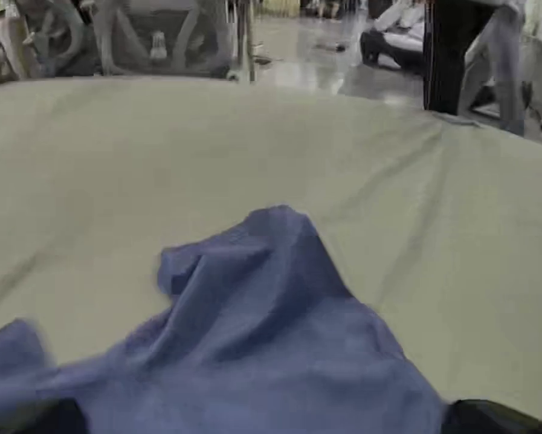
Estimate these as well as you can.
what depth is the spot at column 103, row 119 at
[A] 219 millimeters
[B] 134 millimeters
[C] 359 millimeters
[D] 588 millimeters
D
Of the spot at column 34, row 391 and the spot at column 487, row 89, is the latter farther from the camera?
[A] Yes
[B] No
A
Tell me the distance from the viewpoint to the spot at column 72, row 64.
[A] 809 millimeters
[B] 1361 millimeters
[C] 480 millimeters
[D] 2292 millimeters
B
